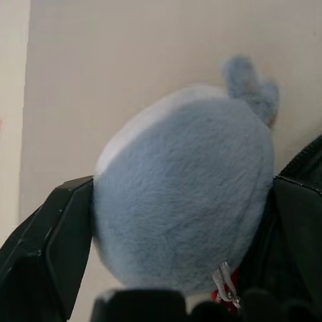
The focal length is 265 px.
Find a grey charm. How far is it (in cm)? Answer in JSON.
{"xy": [186, 195], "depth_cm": 8.1}
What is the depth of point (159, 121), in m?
0.086
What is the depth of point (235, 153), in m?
0.086
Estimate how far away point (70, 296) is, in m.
0.070
